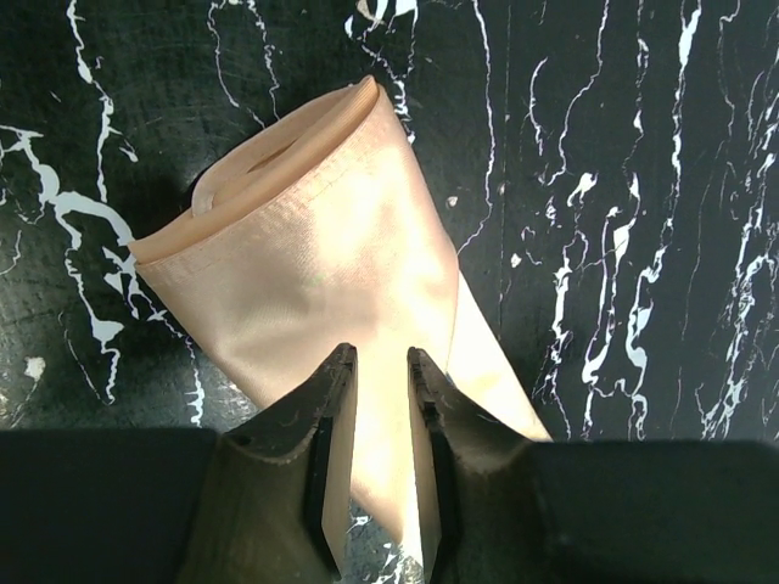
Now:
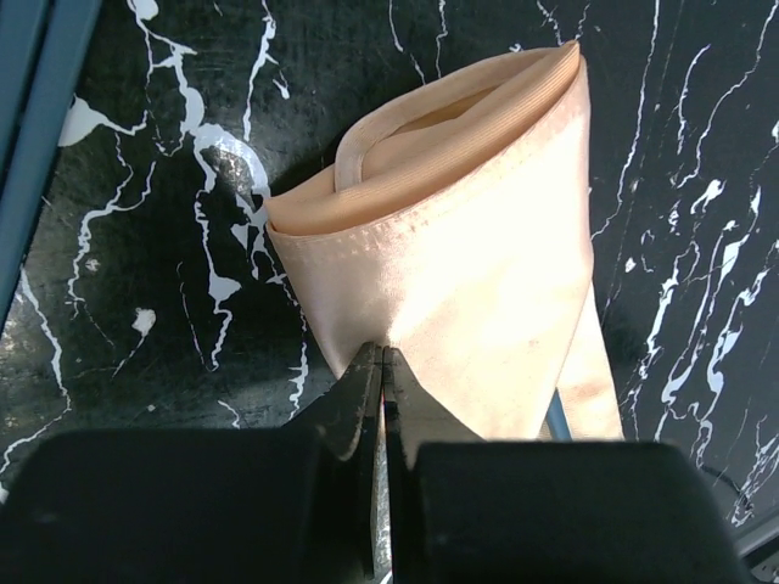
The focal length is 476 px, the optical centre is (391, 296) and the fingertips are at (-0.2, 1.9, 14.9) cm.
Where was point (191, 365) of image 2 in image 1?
[88, 401]
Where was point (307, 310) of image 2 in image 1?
[193, 334]
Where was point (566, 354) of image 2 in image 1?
[449, 349]
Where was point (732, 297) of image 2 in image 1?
[633, 276]
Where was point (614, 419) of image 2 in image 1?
[527, 405]
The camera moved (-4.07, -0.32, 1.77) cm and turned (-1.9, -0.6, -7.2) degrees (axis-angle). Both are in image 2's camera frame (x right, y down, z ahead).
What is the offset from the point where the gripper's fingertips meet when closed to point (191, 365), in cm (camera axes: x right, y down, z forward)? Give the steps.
Same point in image 1: (88, 401)
Lens distortion: small
Without the rotation = (88, 401) rotated by (1.9, 0.6, 7.2) degrees = (87, 346)
Shift in x = 87 - 191 = -104 px
Pixels from centre = 87 - 391 = -304 px
Depth = (focal length * move right - pixels from centre * move ahead) / shift = (476 * (-4.07) - (-304) * 1.77) / (-104) = (-1937.32 - (-538.08)) / (-104) = -1399.24 / (-104) = 13.5 cm
Right of the camera = (x - centre x) * depth / focal length = (191 - 391) * 13.5 / 476 = -5.7 cm
Down from the camera = (y - centre y) * depth / focal length = (365 - 296) * 13.5 / 476 = 2.0 cm
Offset = (right, down, depth) - fingertips = (-5.7, 2.0, 13.5) - (-0.2, 1.9, 14.9) = (-5.5, 0.1, -1.4) cm
Would the fingertips close on that exact spot? no
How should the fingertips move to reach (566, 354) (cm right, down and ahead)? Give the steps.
Same point in image 1: (449, 349)
Lens distortion: small
Without the rotation = (449, 349) rotated by (1.9, 0.6, 7.2) degrees = (448, 340)
Shift in x = 448 - 566 = -118 px
Pixels from centre = 448 - 391 = 57 px
Depth = (focal length * move right - pixels from centre * move ahead) / shift = (476 * (-4.07) - 57 * 1.77) / (-118) = (-1937.32 - 100.89) / (-118) = -2038.21 / (-118) = 17.3 cm
Right of the camera = (x - centre x) * depth / focal length = (566 - 391) * 17.3 / 476 = 6.4 cm
Down from the camera = (y - centre y) * depth / focal length = (354 - 296) * 17.3 / 476 = 2.1 cm
Offset = (right, down, depth) - fingertips = (6.4, 2.1, 17.3) - (-0.2, 1.9, 14.9) = (6.6, 0.2, 2.4) cm
Would the fingertips close on that exact spot? no
